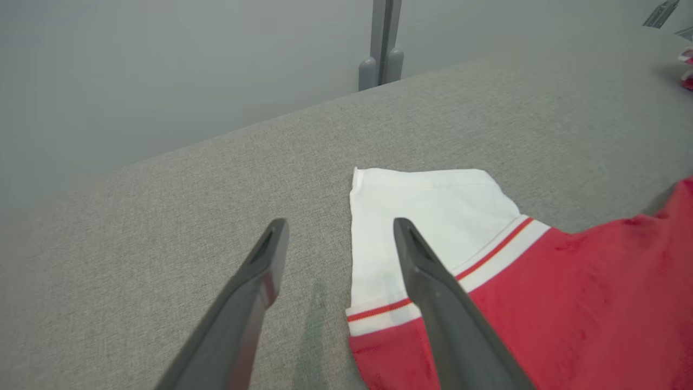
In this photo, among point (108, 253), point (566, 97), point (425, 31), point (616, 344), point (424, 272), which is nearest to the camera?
point (424, 272)

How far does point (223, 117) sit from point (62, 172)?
293 mm

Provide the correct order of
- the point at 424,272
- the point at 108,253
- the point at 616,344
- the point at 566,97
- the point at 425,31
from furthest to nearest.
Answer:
the point at 425,31 → the point at 566,97 → the point at 108,253 → the point at 616,344 → the point at 424,272

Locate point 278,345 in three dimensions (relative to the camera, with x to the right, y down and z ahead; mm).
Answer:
(-42, 98, 165)

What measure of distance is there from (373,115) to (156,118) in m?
0.392

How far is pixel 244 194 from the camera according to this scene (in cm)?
23.9

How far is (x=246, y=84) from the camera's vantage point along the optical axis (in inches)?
18.87

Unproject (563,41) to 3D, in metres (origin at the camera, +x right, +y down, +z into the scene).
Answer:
(0.334, -0.224, 0.392)

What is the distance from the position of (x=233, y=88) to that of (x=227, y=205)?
1.060ft

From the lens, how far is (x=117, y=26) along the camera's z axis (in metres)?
0.336

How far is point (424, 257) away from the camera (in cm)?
8.1

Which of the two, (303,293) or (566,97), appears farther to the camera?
(566,97)

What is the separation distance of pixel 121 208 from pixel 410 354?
10.75 inches

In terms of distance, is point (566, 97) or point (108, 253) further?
point (566, 97)

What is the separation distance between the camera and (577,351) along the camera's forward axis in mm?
148

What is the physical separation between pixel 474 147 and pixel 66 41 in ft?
1.666

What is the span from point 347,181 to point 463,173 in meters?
0.099

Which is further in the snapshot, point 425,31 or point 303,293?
point 425,31

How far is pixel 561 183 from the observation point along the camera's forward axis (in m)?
0.223

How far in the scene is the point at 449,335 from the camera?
0.060m

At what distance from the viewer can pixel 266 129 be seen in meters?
0.308

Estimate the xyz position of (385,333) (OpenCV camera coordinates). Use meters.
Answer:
(0.025, 0.088, 0.161)

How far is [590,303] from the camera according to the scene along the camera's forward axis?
162 millimetres
